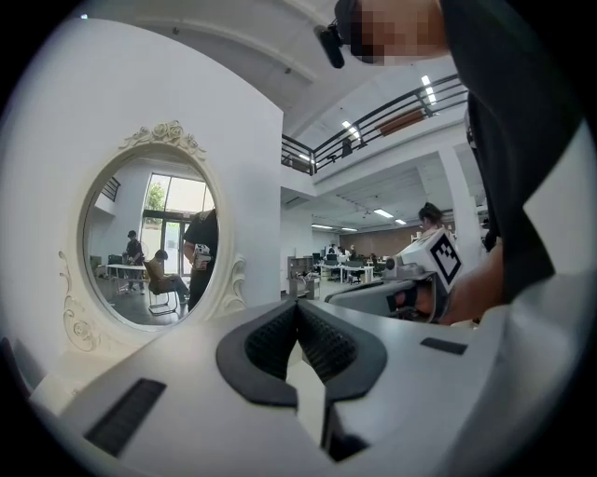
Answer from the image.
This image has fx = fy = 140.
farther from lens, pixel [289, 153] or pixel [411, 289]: pixel [289, 153]
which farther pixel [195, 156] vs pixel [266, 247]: pixel [266, 247]
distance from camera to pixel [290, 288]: 3.80 metres
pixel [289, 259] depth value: 3.97 metres
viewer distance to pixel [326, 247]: 5.40 metres
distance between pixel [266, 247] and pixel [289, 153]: 3.11 metres
